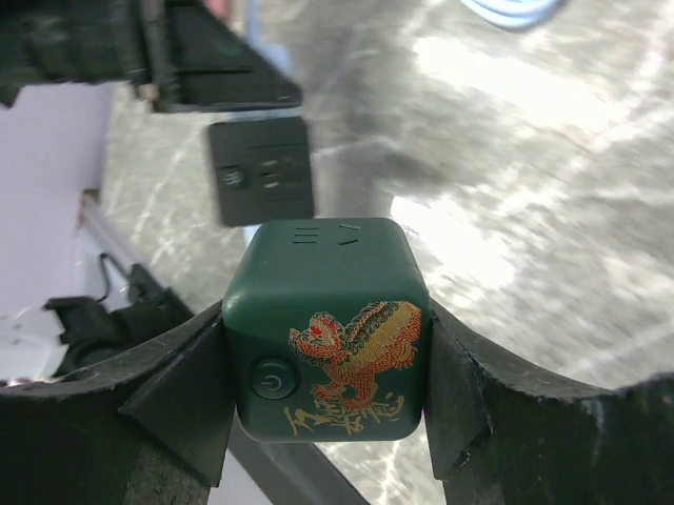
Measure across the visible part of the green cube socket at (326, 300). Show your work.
Real span: about 7.3 cm
Edges: (325, 219), (329, 441)
Apparent span = sqrt((329 - 325)^2 + (441 - 219)^2) = 222 px
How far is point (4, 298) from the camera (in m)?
0.70
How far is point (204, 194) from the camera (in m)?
0.49
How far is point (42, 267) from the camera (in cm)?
71.7
